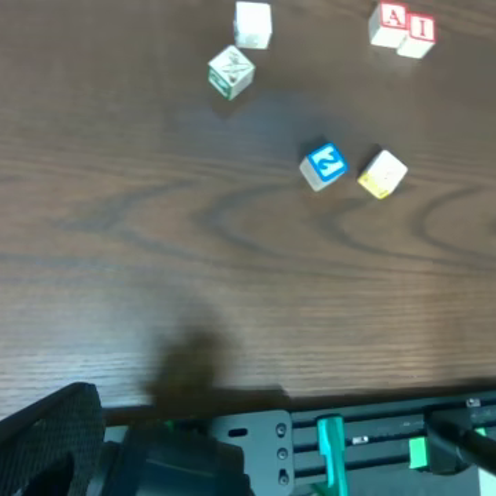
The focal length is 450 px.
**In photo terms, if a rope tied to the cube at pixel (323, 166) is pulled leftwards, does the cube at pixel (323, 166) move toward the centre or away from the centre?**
Toward the centre.

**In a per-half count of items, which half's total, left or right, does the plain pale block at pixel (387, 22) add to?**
Right.

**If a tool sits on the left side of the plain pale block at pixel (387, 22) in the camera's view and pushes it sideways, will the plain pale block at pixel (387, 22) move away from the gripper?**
Yes.

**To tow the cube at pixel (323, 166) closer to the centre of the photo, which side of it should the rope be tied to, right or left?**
Left.

